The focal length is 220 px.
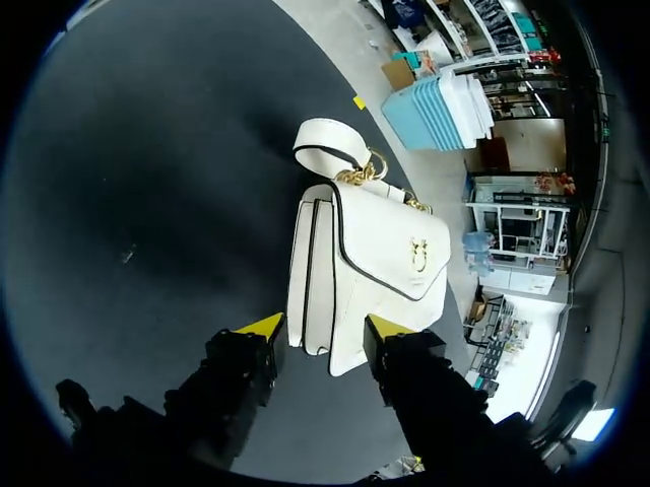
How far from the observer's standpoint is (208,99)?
0.401 ft

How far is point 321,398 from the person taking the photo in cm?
21.4

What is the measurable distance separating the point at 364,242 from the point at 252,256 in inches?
3.31

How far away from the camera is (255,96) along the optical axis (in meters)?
0.146

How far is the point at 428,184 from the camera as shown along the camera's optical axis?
2.075 metres

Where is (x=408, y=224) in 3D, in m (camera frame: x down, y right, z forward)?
(-0.015, 0.074, 0.179)

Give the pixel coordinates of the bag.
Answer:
[376, 264]

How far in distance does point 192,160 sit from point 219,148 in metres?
0.023

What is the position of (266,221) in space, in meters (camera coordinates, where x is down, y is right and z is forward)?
(-0.016, -0.045, 0.164)

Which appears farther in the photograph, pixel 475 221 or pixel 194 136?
pixel 475 221

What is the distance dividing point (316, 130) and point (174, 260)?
0.423ft

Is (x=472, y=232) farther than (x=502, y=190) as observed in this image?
Yes

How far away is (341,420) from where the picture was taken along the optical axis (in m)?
0.245

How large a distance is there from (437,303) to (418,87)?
62.48 inches

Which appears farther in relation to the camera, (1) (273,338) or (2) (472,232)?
(2) (472,232)

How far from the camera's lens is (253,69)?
13.9 centimetres

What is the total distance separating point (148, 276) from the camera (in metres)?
0.109

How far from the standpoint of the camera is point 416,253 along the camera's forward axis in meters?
0.185
